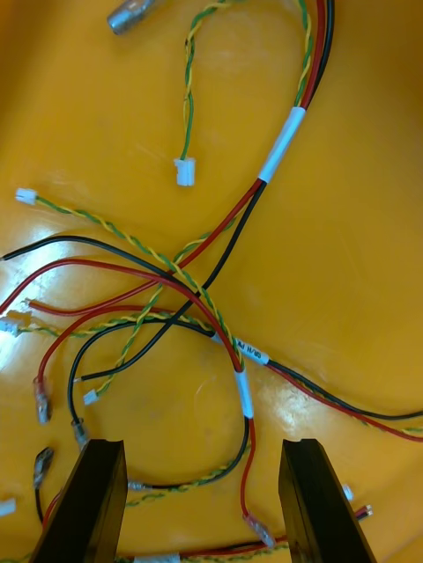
- Relative to the camera, is the surface at (312, 255) farther off than the surface at (342, 45)?
(1) No
(2) Yes
- 2
- The surface at (353, 182) is how far from the camera?
(1) 9 in
(2) 5 in
- 2
- depth of the surface at (165, 251)
(1) 5 in
(2) 3 in
- 1
- What depth would a depth sensor at the camera report for the surface at (128, 280)?
(1) 5 in
(2) 10 in
- 1
- How far does the surface at (33, 315) lie from the point of view of this shot?
(1) 5 in
(2) 9 in
(3) 3 in
(4) 2 in
- 1
- How far away from the viewer does the surface at (280, 218) sit, in inches?
- 5 in.
